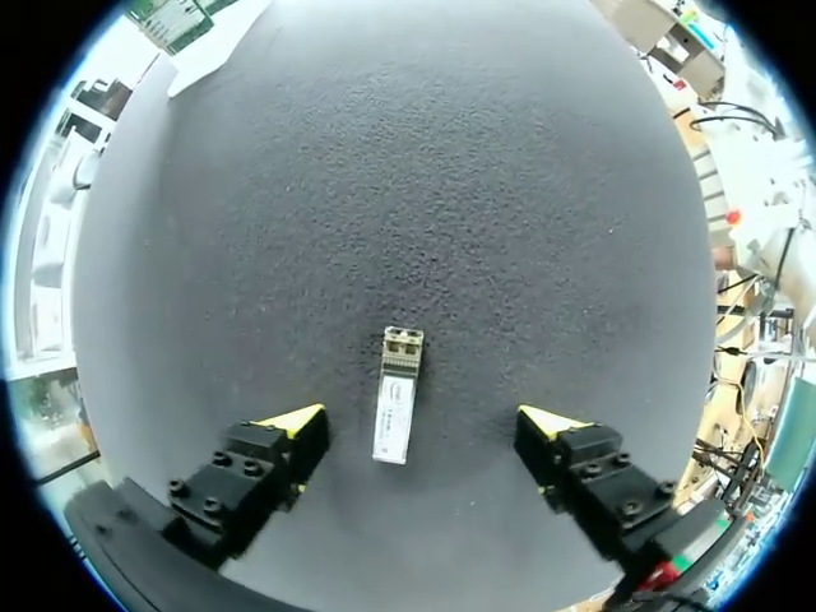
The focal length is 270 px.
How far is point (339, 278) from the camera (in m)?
0.10
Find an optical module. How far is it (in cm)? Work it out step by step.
Location: (398, 411)
Edge pixels: (378, 393), (415, 398)
Size in the image = √((415 − 378)² + (398 − 393)²) = 37 px
True size ≈ 1.3 cm
Depth = focal length × true size ÷ size in the image = 270 × 1.3 ÷ 37 = 9.5 cm
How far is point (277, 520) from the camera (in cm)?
10.4
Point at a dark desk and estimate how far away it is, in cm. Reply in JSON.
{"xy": [421, 190], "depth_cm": 10.3}
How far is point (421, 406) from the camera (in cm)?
10.3
